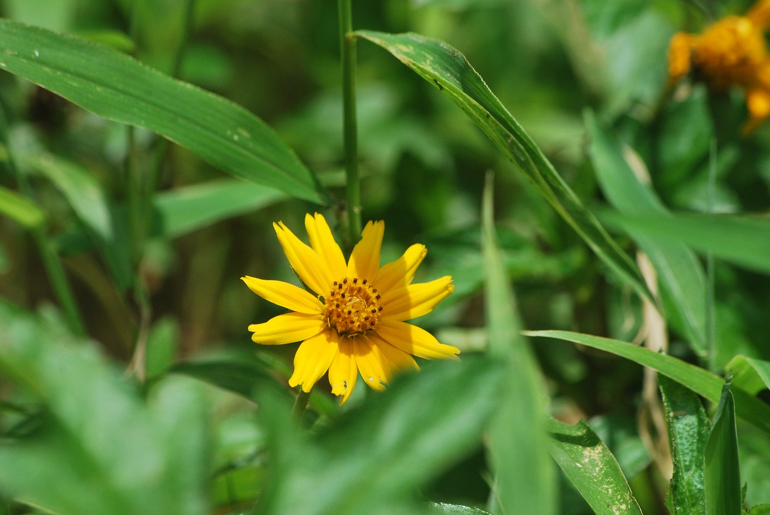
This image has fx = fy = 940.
Determine whether the yellow flower @ x=351, y=308 is narrower than 3 inches.
Answer:
yes
